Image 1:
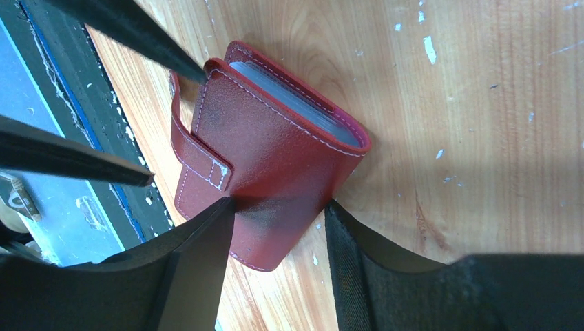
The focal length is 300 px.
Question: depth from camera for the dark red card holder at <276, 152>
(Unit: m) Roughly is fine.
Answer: approx. 0.12 m

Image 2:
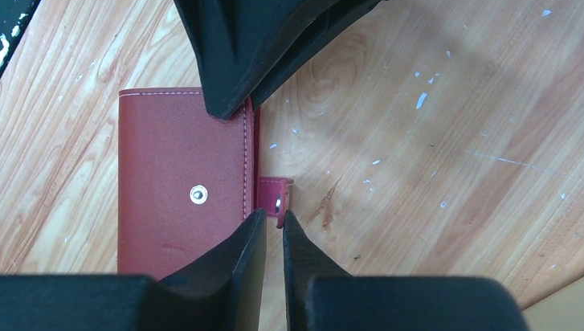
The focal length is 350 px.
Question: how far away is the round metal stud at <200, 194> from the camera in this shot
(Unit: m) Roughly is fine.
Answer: approx. 0.16 m

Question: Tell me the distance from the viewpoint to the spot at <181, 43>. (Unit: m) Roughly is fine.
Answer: approx. 0.19 m

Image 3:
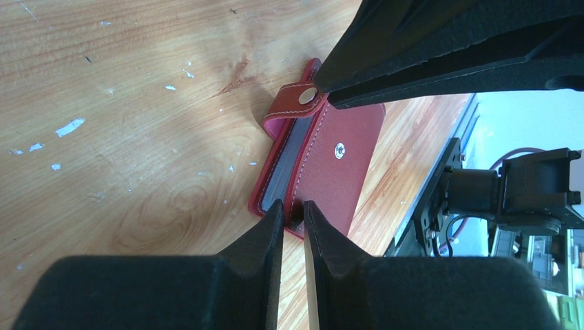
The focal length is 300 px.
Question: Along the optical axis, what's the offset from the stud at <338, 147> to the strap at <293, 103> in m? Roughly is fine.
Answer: approx. -0.03 m

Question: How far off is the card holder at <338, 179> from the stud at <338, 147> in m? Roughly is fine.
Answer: approx. 0.02 m

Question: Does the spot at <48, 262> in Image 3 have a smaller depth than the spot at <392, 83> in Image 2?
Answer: yes

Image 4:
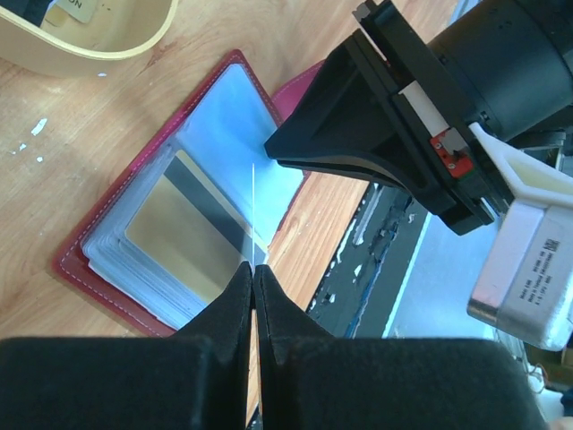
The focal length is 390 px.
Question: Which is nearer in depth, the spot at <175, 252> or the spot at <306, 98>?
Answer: the spot at <175, 252>

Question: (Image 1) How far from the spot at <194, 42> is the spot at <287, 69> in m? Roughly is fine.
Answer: approx. 0.06 m

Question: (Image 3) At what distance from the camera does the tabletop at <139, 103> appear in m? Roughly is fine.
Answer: approx. 0.11 m

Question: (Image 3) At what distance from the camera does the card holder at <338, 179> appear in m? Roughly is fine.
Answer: approx. 0.17 m

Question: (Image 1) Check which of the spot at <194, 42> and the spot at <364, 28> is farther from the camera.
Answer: the spot at <194, 42>

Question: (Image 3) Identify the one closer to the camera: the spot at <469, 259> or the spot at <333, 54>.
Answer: the spot at <469, 259>

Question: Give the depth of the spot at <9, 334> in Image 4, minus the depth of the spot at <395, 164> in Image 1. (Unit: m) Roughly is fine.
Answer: 0.02 m

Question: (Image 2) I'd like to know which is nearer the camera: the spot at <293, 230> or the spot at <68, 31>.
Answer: the spot at <293, 230>

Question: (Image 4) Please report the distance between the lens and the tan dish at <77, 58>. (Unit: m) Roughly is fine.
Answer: approx. 0.13 m

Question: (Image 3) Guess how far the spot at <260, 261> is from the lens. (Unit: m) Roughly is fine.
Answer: approx. 0.08 m

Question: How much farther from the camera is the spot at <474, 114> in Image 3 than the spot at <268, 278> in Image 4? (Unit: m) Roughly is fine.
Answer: 0.46 m

